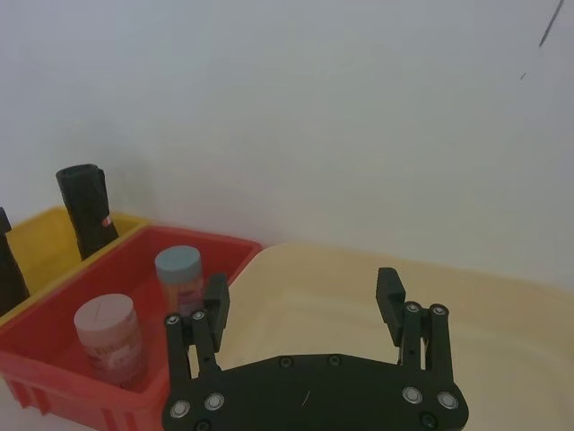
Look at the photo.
real distance the surface at (407, 317) to the surface at (319, 313) ... 0.290 metres
real distance the surface at (487, 213) to the surface at (482, 305) ... 0.107 metres
real distance the surface at (487, 250) to the surface at (457, 284) ... 0.048 metres
the surface at (319, 313) camera distance ... 0.425 metres
